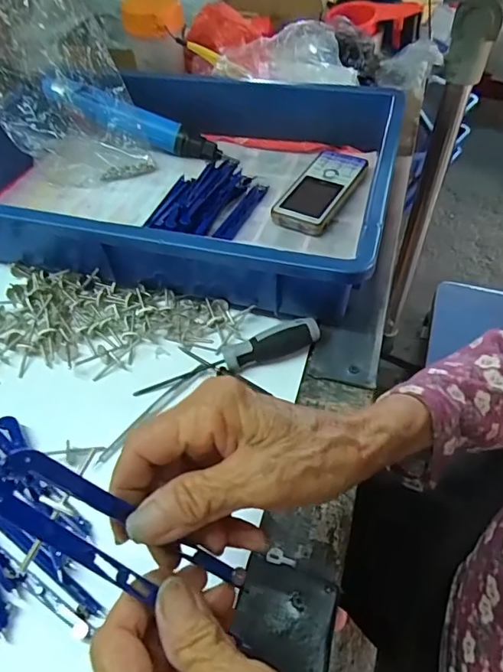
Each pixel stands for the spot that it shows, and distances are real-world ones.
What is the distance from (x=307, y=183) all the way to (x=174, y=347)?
0.777 feet

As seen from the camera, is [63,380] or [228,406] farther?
[63,380]

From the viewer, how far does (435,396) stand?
244mm

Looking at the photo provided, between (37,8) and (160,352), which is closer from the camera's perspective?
(160,352)

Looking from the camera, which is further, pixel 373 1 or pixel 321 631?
pixel 373 1

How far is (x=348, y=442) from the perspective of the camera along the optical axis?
207 mm

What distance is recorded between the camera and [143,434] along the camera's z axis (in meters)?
0.20

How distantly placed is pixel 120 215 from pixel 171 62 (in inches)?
9.33

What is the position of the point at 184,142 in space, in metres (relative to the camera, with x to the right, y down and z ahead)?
(-0.079, -0.227, 0.568)

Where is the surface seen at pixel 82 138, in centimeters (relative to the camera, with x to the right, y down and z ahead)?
(-19.3, -22.6, 55.2)

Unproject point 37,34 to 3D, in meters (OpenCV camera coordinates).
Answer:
(-0.221, -0.311, 0.500)

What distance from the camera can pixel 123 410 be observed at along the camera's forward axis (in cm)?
36.1

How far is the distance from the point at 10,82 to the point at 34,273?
236mm

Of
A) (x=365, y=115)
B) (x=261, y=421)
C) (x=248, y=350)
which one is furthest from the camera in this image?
(x=365, y=115)

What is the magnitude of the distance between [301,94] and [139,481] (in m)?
0.48

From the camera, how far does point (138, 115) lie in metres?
0.56

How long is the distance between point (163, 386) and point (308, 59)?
1.514 ft

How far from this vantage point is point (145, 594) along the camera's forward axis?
0.19 metres

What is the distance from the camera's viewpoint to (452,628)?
322 mm

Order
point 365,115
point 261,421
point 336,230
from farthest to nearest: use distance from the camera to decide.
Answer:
1. point 365,115
2. point 336,230
3. point 261,421

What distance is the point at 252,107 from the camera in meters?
0.58

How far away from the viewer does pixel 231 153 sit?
0.58 meters

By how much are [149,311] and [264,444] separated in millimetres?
234
